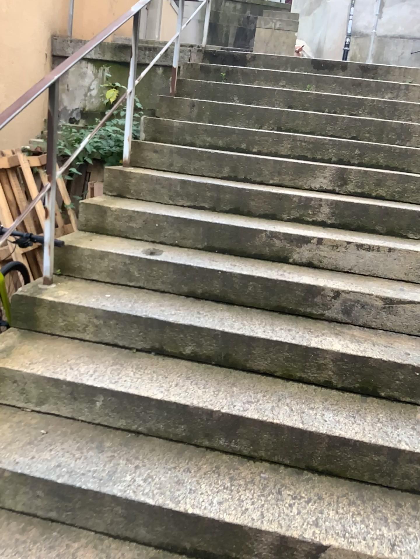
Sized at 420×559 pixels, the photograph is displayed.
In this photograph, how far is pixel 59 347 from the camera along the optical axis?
1981 mm

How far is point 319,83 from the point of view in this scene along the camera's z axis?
12.8ft

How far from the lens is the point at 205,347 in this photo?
1960 mm

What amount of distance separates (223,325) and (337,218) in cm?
109

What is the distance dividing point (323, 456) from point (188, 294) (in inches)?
37.8

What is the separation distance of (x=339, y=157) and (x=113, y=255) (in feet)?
5.62

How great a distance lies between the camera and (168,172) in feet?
9.93

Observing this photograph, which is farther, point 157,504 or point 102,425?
point 102,425

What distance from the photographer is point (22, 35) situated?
400cm

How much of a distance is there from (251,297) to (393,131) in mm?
2010

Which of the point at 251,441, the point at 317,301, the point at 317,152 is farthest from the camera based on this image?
the point at 317,152

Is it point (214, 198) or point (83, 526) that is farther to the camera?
point (214, 198)

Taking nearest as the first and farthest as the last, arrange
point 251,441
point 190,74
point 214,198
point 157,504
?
1. point 157,504
2. point 251,441
3. point 214,198
4. point 190,74

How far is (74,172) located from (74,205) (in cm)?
137

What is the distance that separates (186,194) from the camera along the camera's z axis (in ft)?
9.16

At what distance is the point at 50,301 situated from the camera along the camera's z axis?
2057 millimetres

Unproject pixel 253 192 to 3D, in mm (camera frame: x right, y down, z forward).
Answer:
(262, -478, 2762)

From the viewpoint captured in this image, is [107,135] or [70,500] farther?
[107,135]

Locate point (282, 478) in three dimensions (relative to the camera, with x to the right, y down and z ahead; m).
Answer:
(0.25, 0.70, 1.60)

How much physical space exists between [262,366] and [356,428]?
436 millimetres

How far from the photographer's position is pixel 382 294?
2.13 metres

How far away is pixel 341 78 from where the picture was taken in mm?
3955

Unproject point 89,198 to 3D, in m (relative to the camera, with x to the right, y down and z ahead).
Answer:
(-0.68, -0.42, 2.66)
